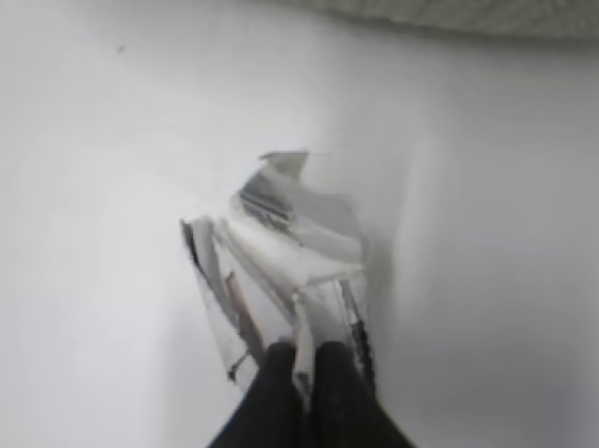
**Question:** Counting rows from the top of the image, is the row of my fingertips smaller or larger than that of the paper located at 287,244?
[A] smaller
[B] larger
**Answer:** [B]

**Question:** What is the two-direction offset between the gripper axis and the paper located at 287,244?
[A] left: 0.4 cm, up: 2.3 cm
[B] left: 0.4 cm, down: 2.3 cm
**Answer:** [A]

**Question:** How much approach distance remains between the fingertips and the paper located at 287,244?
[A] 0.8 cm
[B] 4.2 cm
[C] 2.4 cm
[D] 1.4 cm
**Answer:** [C]

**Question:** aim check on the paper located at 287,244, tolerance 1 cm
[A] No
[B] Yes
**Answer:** [A]

